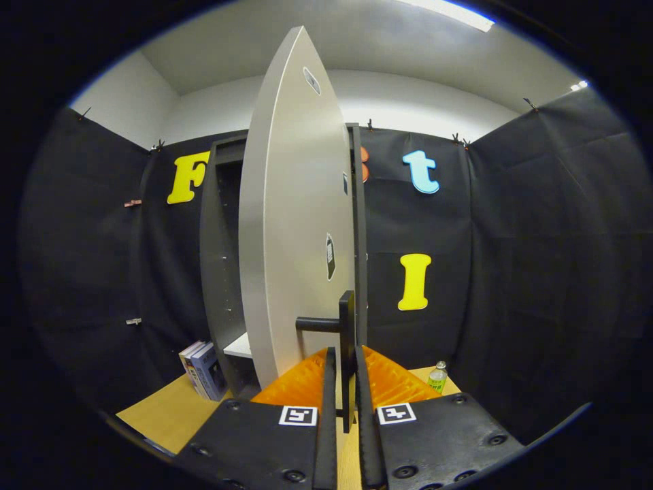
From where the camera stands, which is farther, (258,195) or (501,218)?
(501,218)

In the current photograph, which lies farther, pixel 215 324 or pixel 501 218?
pixel 501 218

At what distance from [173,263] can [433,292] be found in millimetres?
1234

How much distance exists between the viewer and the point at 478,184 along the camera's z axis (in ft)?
3.03

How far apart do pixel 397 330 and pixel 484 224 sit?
0.73 m

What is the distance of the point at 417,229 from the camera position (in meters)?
0.95

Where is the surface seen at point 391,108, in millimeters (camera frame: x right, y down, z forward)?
(350, -906, 1014)

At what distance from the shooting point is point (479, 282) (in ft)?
2.96

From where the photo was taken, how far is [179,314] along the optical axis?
0.84 meters

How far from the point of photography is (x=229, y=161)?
1.654 ft

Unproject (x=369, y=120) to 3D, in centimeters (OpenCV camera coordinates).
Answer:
(21.2, -75.9, 99.6)

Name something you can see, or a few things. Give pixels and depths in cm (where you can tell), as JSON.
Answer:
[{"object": "pale shelf", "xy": [239, 346], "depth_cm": 49.3}, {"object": "wood floor", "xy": [163, 416]}]

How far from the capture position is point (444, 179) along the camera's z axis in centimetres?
96.2

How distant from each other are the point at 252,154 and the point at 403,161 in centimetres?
102.3

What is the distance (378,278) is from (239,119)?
1244 mm

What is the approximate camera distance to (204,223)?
0.48 m

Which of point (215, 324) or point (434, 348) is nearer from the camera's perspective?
point (215, 324)

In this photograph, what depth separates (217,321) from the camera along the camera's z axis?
47.2 centimetres
